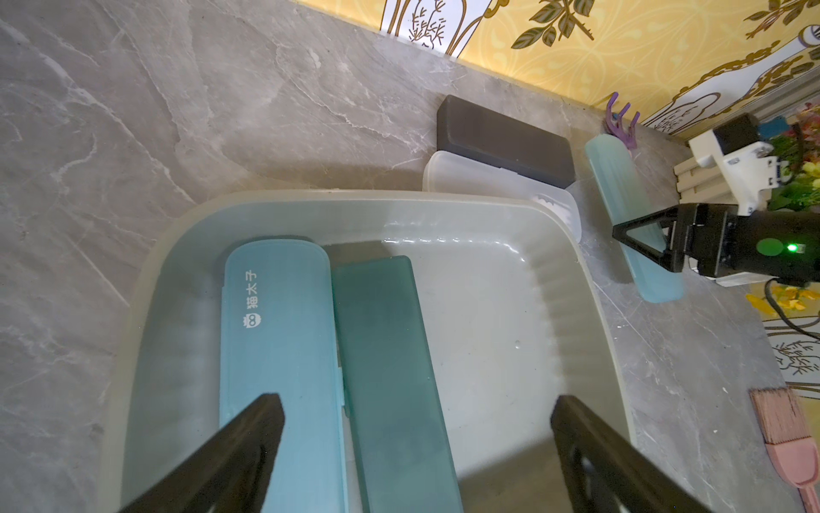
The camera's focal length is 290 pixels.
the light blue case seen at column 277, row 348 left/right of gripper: left
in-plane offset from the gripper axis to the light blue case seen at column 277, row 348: left by 9.4 cm, down by 6.0 cm
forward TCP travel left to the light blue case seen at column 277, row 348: 8.7 cm
